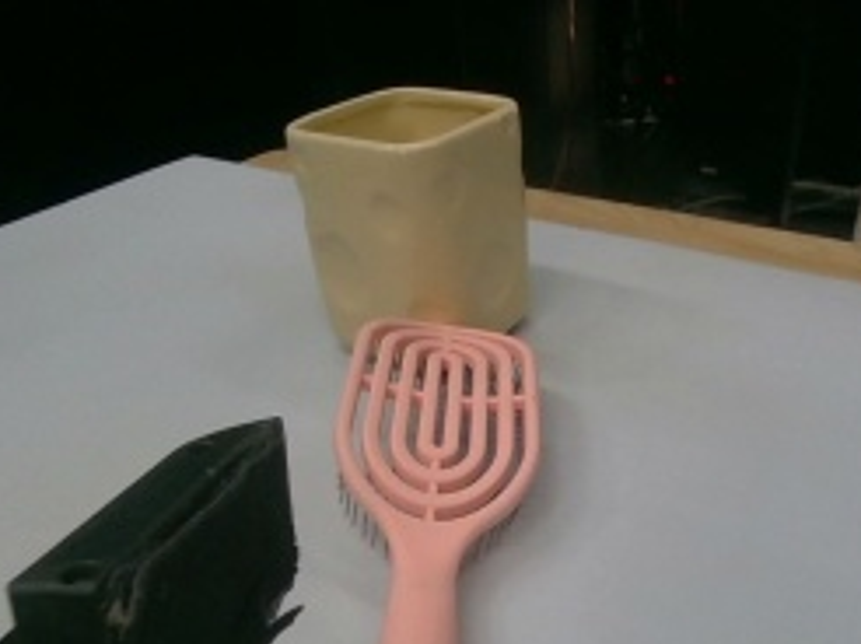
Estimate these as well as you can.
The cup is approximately 9.7 cm in width.
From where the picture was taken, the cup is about 30.6 cm away.
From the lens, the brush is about 26.2 cm away.
